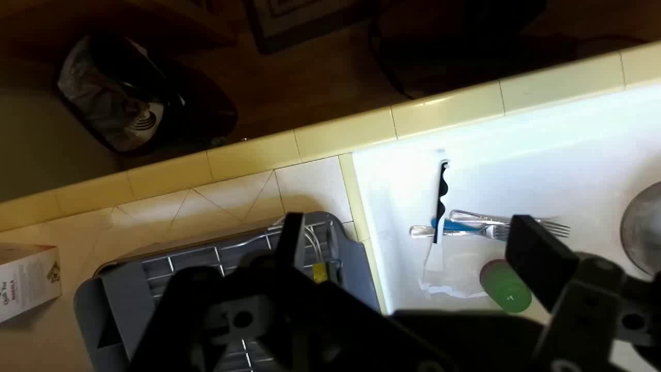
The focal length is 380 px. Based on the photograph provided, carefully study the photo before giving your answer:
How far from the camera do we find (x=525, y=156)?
2.331 ft

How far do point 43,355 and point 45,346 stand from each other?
0.02m

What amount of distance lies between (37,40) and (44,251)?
2.466 ft

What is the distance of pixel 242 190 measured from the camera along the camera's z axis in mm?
626

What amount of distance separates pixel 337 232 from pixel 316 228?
3.1cm

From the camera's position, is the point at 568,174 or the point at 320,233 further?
the point at 568,174

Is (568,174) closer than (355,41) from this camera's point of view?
Yes

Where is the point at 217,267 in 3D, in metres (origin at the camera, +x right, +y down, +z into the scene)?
(-0.181, 0.126, 0.593)

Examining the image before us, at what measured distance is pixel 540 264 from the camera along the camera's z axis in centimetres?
13.4

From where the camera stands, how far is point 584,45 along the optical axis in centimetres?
124.7

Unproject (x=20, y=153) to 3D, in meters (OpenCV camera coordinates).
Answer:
(-0.943, -0.101, 1.145)

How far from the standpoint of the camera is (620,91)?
1.799 feet

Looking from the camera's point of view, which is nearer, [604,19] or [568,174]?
[568,174]

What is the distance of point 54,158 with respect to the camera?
4.155 ft

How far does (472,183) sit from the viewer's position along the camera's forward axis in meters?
0.73

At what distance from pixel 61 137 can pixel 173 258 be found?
1024 millimetres

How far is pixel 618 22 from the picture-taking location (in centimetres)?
123.2
